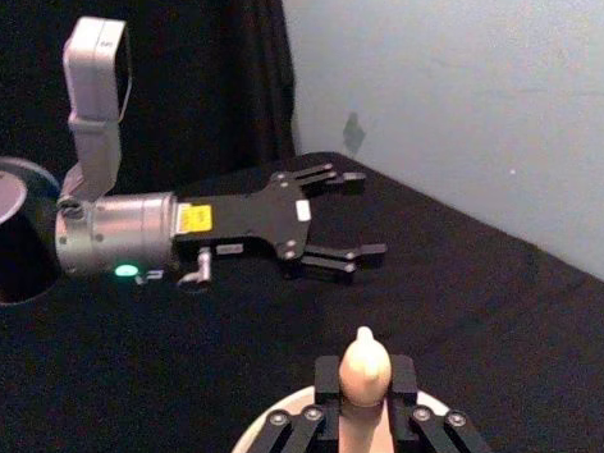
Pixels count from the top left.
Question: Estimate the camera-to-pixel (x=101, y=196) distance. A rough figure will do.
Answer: 330 mm

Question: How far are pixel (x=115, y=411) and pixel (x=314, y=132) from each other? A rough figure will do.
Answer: 666 mm

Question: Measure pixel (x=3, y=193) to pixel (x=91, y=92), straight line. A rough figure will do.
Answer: 111 mm

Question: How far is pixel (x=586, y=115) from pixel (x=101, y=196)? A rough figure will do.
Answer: 412 mm

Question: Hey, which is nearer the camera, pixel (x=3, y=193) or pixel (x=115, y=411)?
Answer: pixel (x=3, y=193)

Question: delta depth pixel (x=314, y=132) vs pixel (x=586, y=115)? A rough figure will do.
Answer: 516 mm

